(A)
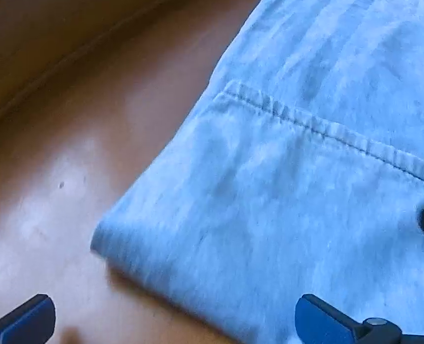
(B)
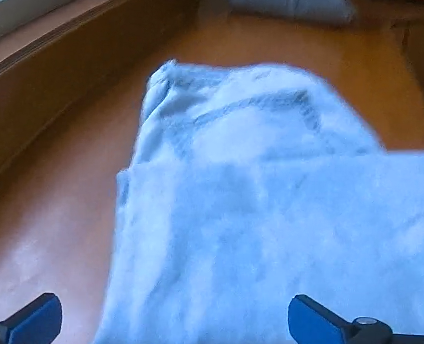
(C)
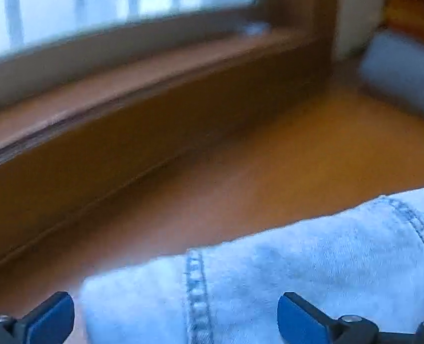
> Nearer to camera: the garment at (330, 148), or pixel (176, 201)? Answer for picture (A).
pixel (176, 201)
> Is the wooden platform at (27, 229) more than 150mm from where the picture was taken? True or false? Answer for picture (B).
True.
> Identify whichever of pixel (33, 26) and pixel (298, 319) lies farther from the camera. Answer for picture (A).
pixel (33, 26)
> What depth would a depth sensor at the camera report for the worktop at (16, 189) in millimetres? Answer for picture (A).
199
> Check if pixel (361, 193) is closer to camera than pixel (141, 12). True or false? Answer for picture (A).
True.
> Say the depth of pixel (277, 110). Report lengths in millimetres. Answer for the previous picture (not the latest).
295
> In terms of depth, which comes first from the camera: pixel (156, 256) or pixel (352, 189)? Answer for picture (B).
pixel (156, 256)
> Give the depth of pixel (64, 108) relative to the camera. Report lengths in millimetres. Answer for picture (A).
249
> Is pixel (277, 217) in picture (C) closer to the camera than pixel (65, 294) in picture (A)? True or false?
False.
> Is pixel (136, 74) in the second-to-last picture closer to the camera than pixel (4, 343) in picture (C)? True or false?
False.
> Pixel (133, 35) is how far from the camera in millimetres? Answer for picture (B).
465
